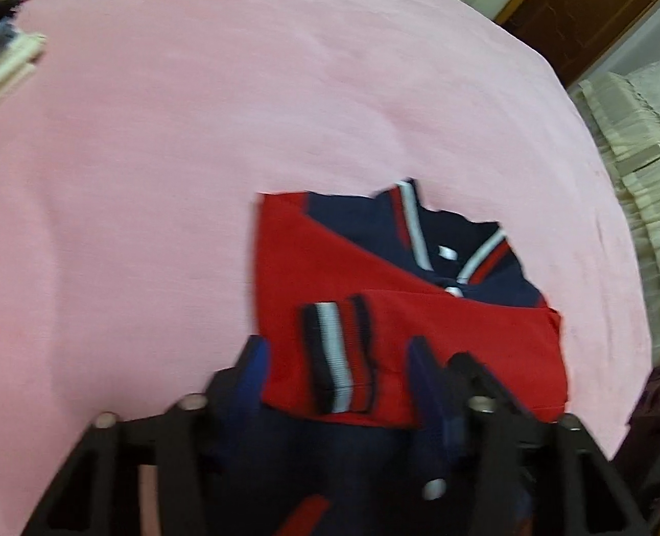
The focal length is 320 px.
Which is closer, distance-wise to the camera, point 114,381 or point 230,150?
point 114,381

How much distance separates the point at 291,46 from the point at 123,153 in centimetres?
22.6

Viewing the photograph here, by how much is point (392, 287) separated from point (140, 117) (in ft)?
0.80

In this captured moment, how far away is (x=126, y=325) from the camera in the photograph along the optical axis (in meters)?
0.16

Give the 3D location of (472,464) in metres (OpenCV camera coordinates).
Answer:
(0.034, 0.047, 0.059)

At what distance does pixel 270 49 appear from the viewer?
0.28 metres

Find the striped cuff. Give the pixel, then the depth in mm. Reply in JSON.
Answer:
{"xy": [336, 357], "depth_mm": 180}

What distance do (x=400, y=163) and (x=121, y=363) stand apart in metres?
0.27

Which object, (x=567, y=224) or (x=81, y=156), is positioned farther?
(x=567, y=224)

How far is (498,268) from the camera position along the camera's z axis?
10.26 inches

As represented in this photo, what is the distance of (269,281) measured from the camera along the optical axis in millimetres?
195

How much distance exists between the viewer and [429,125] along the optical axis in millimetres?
312

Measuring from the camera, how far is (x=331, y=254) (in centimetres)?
21.1

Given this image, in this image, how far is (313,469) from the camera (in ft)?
0.52

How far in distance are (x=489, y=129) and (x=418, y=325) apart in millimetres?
320

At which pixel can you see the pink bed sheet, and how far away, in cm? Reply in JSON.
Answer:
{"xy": [183, 147], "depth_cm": 20.7}

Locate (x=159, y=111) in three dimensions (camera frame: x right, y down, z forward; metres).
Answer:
(-0.143, -0.129, 0.211)

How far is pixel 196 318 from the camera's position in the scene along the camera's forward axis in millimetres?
173
